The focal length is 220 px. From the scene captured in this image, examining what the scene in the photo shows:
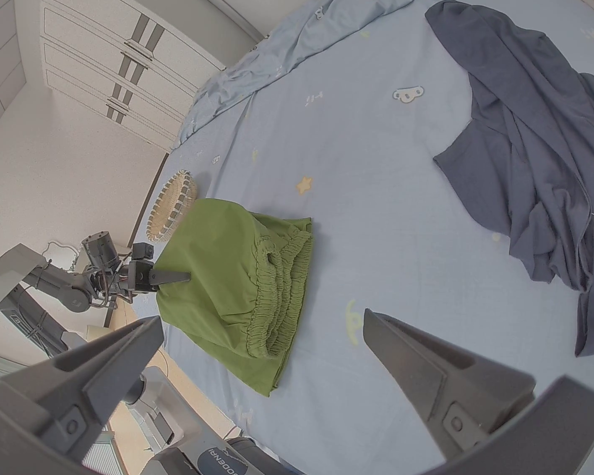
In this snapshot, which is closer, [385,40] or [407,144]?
[407,144]

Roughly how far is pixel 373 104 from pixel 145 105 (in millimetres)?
2064

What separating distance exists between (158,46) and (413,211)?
1.678 meters

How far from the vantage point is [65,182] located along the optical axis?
6.358 feet

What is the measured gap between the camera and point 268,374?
27.7cm

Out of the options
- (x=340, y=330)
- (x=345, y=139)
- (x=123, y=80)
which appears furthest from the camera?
(x=123, y=80)

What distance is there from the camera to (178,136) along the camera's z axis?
1.136 metres

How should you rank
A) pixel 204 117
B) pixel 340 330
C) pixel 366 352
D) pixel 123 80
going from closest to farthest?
pixel 366 352, pixel 340 330, pixel 204 117, pixel 123 80

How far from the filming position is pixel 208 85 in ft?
3.363

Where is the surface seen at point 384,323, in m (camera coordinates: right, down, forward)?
(0.035, 0.033, 0.082)

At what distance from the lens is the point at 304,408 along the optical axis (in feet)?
0.814

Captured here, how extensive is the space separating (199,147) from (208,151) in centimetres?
14.4

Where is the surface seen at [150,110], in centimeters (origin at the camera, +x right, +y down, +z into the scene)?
(-130.5, -115.5, 148.1)

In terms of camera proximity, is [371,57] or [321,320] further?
[371,57]

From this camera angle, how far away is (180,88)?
4.139ft

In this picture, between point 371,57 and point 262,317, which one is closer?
point 262,317

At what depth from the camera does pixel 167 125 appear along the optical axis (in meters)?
1.714

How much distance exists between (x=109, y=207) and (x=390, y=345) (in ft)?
12.336

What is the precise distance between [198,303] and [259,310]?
10.3cm

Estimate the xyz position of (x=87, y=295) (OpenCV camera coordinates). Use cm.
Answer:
(-40.4, 13.1, 30.3)

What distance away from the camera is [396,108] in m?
0.309

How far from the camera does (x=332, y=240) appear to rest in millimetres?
314

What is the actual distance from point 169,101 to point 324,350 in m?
2.013
